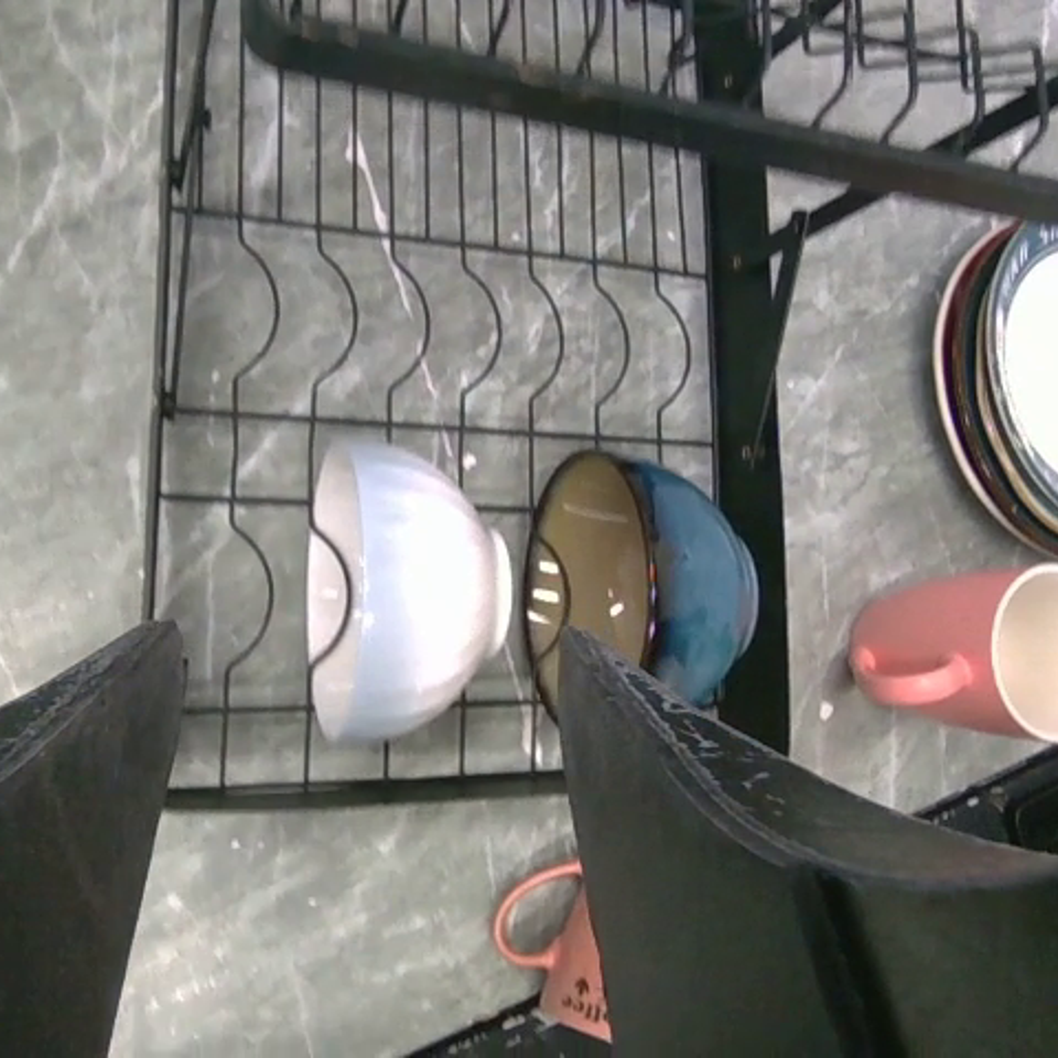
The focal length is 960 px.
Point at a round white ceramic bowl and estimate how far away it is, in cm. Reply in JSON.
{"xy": [406, 560], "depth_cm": 32.6}
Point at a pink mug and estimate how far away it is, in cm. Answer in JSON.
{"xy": [984, 649], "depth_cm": 43.2}
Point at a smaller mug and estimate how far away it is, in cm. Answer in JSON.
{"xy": [569, 957], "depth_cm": 42.1}
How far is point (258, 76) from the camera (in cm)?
45.6
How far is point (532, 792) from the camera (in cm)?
45.6
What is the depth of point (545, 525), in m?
0.448
